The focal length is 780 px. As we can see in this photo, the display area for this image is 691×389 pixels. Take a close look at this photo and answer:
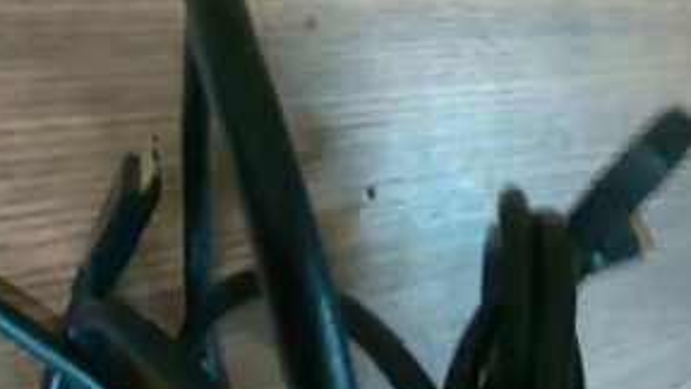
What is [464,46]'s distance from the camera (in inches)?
8.78

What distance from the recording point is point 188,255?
0.587 feet

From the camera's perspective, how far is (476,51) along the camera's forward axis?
0.742 feet

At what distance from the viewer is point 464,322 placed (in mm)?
229

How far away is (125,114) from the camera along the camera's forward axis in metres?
0.170

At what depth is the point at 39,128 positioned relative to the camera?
6.32 inches

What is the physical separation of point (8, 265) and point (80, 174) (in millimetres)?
24

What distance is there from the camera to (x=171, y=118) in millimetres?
176

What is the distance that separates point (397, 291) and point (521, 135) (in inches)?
2.53

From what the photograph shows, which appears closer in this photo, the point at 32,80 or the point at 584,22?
the point at 32,80

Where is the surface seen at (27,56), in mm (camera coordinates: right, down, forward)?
(-64, -28, 159)

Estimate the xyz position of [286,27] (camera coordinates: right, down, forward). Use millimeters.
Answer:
(-14, -40, 192)

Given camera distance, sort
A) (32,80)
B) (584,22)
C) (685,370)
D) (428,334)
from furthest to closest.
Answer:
(685,370) > (584,22) > (428,334) > (32,80)

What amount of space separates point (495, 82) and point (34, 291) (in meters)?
0.140

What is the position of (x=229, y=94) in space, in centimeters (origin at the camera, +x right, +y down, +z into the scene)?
(-1.0, -0.8, 6.7)

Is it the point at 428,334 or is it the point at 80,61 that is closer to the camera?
the point at 80,61

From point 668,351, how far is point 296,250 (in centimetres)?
26.6

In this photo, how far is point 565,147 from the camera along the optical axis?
0.250 meters

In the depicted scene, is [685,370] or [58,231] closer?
[58,231]

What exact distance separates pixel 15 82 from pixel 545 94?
6.08 inches

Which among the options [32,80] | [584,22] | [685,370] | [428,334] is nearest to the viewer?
[32,80]

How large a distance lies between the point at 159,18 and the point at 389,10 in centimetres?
6.4

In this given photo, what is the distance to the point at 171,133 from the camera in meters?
0.176
